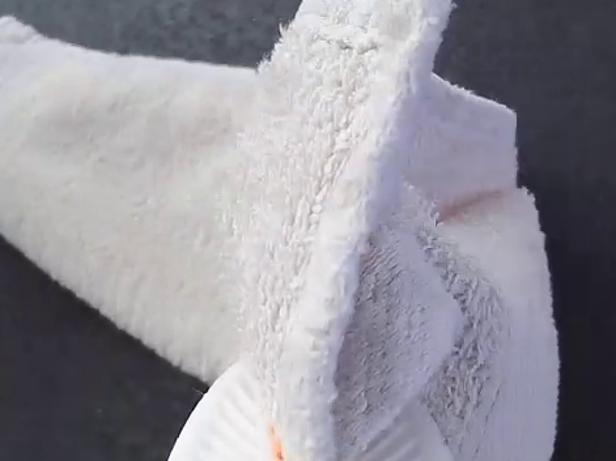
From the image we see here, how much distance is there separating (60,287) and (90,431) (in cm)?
6.1

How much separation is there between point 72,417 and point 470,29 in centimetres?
20.4

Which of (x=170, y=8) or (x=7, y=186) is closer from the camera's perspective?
(x=7, y=186)

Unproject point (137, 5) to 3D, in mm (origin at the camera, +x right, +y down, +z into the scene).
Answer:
(-80, -106, 315)

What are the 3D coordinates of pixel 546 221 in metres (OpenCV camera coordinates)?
(0.074, -0.003, 0.214)

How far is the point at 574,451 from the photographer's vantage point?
0.18m

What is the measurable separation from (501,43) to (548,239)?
80 mm

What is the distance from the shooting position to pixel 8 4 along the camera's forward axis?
0.35m

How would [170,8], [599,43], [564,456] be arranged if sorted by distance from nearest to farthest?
[564,456], [599,43], [170,8]

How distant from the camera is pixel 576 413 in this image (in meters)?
0.18

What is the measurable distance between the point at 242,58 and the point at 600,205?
150mm

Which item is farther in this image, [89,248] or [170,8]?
[170,8]

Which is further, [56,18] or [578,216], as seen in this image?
[56,18]

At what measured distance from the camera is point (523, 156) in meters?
0.23

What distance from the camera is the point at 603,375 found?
0.19 m

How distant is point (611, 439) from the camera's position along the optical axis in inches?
7.01

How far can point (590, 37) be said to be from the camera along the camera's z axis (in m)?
0.24

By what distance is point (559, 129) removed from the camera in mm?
226

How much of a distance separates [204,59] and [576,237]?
0.16 metres

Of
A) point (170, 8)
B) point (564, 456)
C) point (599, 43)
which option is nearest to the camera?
point (564, 456)

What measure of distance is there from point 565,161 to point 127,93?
14.6 cm

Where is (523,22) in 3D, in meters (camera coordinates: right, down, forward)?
(0.081, -0.078, 0.249)

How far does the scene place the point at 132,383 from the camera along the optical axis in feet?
0.78
